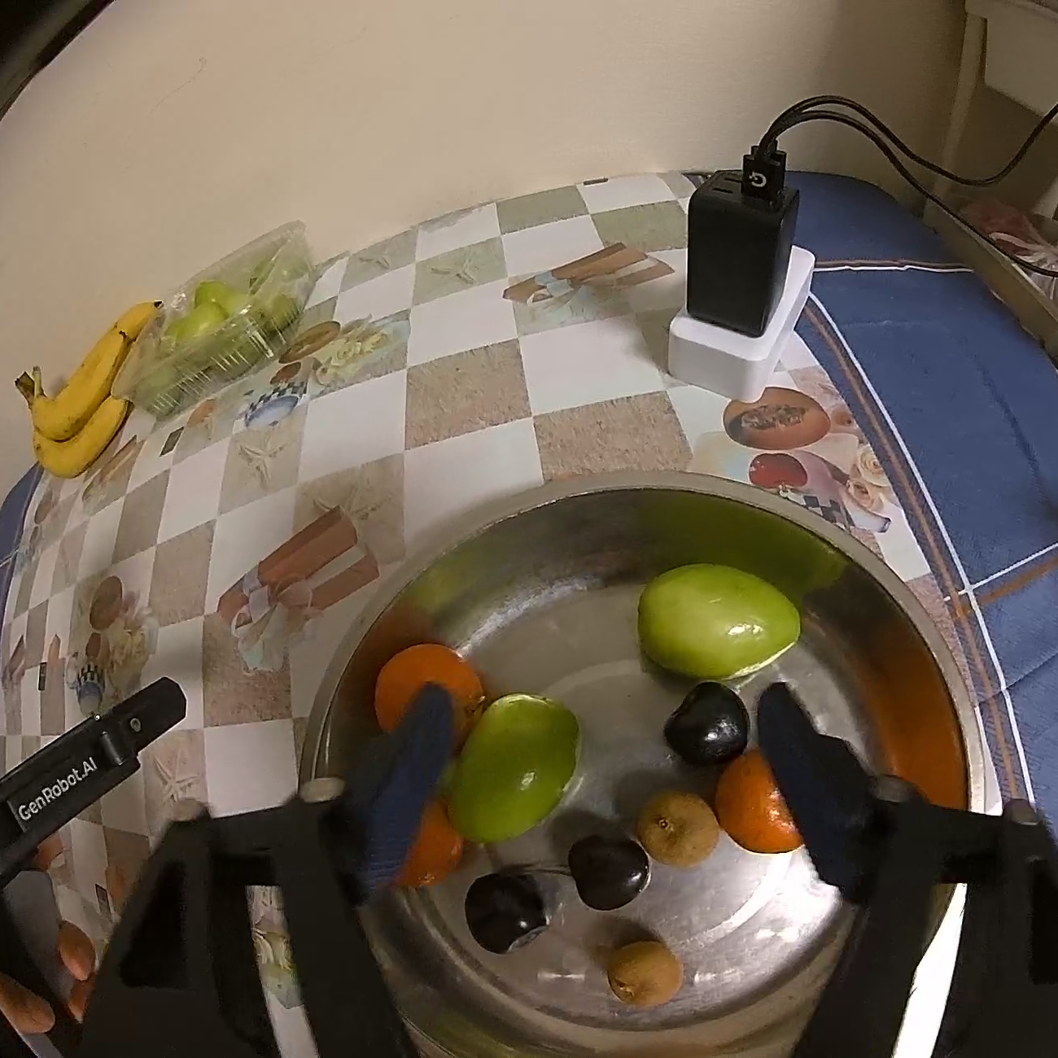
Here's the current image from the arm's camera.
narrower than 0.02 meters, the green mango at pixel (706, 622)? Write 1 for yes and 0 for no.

0

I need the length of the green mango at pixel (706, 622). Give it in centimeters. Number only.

5.3

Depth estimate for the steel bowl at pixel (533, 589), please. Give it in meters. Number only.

0.187

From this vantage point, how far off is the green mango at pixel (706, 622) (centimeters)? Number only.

15.2

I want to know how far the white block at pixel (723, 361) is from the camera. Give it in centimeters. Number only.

20.7

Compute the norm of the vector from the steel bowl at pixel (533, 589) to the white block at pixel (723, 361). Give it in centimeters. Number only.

13.0

